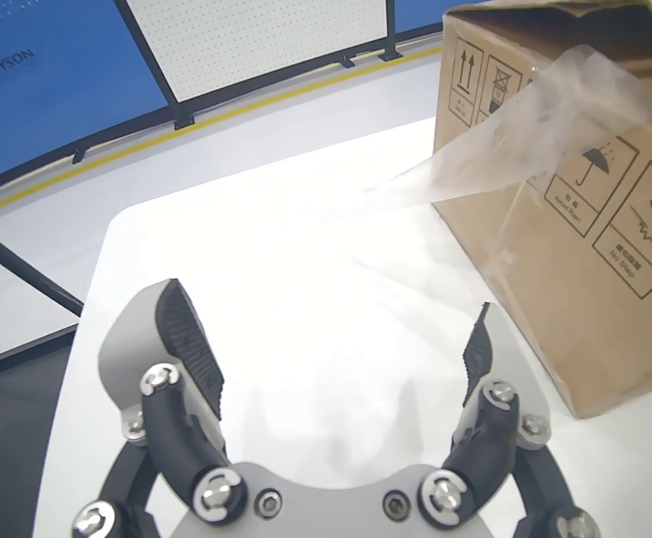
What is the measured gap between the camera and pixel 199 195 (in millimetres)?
417

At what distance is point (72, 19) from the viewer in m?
1.527

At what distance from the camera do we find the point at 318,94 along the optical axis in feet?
6.646

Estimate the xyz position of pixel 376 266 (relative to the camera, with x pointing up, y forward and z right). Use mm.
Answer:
(2, 293, 49)

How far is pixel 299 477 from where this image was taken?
0.645 ft

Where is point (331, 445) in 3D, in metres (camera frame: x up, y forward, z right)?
(-0.124, 0.205, 0.004)

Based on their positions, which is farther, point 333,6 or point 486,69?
point 333,6

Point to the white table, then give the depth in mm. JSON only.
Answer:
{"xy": [299, 206], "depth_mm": 367}

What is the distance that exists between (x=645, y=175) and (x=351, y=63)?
2561mm

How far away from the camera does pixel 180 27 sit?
1753mm

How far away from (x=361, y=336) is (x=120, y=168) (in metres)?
2.186

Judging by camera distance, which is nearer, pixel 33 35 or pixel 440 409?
pixel 440 409

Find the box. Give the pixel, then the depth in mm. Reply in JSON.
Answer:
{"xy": [618, 206], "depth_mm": 124}

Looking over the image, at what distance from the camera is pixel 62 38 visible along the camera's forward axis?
5.109 ft

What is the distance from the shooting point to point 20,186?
1984 mm

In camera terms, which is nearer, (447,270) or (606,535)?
(606,535)

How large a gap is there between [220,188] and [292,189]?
0.105 meters

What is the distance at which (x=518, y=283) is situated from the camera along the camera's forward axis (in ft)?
0.700

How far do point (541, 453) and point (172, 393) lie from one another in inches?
3.89
